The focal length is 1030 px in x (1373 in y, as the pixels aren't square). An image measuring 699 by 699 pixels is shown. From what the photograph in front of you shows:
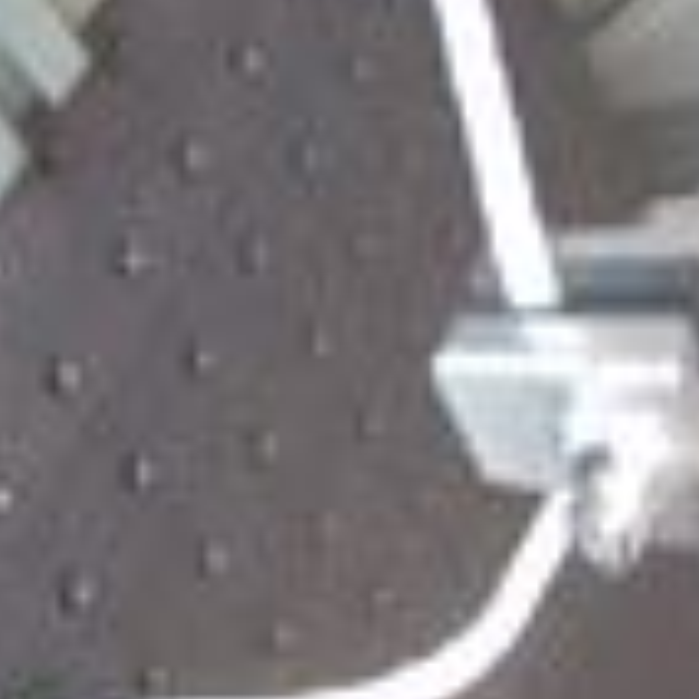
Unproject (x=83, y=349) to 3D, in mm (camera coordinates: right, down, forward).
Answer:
(-56, 0, 214)

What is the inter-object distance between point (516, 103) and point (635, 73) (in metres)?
1.071

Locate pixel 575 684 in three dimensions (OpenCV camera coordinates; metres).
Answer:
(0.076, 0.084, 0.335)

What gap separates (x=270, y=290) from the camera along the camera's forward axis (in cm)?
24.8

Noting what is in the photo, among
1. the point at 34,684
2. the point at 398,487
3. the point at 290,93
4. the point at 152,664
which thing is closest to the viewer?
the point at 34,684

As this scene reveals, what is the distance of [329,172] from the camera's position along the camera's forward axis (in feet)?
0.856

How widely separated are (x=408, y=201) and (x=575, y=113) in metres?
0.084

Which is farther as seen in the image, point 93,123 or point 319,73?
point 319,73

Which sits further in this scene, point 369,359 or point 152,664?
point 369,359

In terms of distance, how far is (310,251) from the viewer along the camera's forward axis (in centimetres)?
25.6

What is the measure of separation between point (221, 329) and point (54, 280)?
1.72 inches

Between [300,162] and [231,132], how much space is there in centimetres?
2.5

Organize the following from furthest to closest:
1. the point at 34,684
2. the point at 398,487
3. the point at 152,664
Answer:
the point at 398,487
the point at 152,664
the point at 34,684

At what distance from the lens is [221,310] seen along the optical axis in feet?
0.783

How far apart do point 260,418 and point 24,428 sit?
6.1cm

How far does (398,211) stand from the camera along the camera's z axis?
277 millimetres

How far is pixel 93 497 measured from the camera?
0.215 m

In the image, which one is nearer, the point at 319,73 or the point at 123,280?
the point at 123,280

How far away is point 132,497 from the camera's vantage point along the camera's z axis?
0.222 metres

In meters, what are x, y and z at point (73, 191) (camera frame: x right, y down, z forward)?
(-0.058, -0.025, 0.212)

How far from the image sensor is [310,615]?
25.7 centimetres

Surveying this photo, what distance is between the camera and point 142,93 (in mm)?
224

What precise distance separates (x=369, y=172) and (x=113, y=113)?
77 mm
